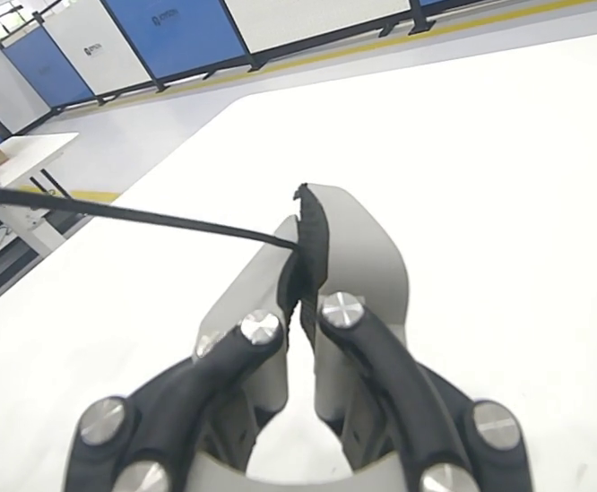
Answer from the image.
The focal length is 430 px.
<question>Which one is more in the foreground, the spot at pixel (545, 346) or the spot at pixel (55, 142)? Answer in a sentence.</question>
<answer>The spot at pixel (545, 346) sits closer.</answer>
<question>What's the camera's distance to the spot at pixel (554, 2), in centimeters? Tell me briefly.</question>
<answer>172 centimetres or so.</answer>
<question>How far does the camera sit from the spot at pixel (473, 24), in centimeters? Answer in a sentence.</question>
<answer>It's about 189 centimetres away.</answer>
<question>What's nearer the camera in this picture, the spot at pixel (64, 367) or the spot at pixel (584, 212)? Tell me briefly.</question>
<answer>The spot at pixel (584, 212), by the look of it.</answer>
